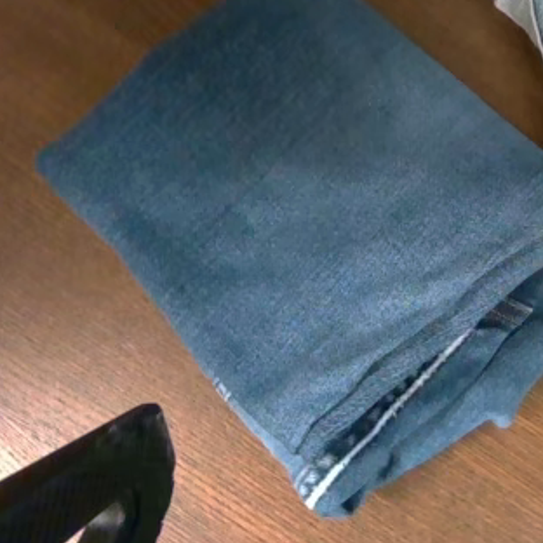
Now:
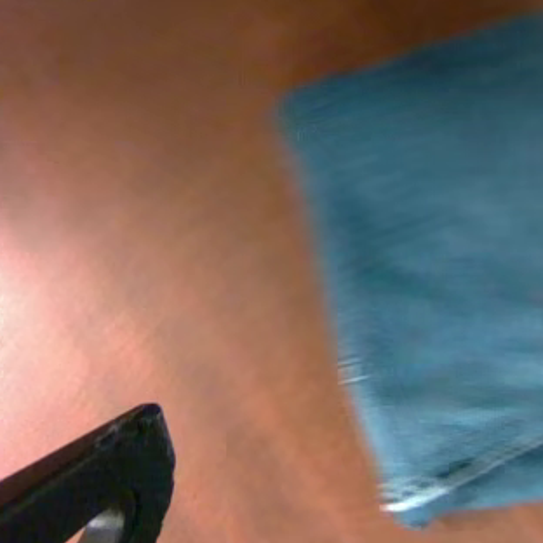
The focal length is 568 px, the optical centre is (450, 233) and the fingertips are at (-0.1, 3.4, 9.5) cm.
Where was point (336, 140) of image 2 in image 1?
[104, 170]
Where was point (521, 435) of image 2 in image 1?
[393, 378]
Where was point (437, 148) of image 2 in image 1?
[213, 134]
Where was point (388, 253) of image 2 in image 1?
[202, 257]
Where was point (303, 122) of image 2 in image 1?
[58, 169]
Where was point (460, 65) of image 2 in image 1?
[208, 41]
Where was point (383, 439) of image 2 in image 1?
[269, 440]
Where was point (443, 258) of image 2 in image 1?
[260, 237]
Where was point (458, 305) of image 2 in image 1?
[288, 277]
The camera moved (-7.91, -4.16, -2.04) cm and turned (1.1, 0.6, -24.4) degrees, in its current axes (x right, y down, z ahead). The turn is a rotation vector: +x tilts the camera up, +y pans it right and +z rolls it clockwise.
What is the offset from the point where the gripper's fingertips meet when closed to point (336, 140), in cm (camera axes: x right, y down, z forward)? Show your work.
Match in image 1: (104, 170)
Lens distortion: small
Corrected for the turn = (104, 170) rotated by (-1.1, -0.6, 24.4) degrees = (152, 42)
Disparity in x = 152 − 336 = -184 px
Pixels from centre = 152 − 450 = -298 px
Depth = (focal length × move right − pixels from centre × move ahead) / disparity = (568 × (-7.91) − (-298) × (-2.04)) / (-184) = (-4492.88 − 607.92) / (-184) = -5100.8 / (-184) = 27.7 cm
Right of the camera = (x − centre x) × depth / focal length = (336 − 450) × 27.7 / 568 = -5.6 cm
Down from the camera = (y − centre y) × depth / focal length = (140 − 233) × 27.7 / 568 = -4.5 cm
Offset = (right, down, depth) − fingertips = (-5.6, -4.5, 27.7) − (-0.1, 3.4, 9.5) = (-5.5, -7.9, 18.2) cm
Between the fingers? no
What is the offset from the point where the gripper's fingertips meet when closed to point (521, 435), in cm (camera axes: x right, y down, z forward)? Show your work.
Match in image 1: (393, 378)
Lens distortion: small
Corrected for the turn = (393, 378) rotated by (-1.1, -0.6, 24.4) degrees = (329, 352)
Disparity in x = 329 − 521 = -192 px
Pixels from centre = 329 − 450 = -121 px
Depth = (focal length × move right − pixels from centre × move ahead) / disparity = (568 × (-7.91) − (-121) × (-2.04)) / (-192) = (-4492.88 − 246.84) / (-192) = -4739.72 / (-192) = 24.7 cm
Right of the camera = (x − centre x) × depth / focal length = (521 − 450) × 24.7 / 568 = 3.1 cm
Down from the camera = (y − centre y) × depth / focal length = (435 − 233) × 24.7 / 568 = 8.8 cm
Offset = (right, down, depth) − fingertips = (3.1, 8.8, 24.7) − (-0.1, 3.4, 9.5) = (3.2, 5.4, 15.2) cm
Between the fingers? no
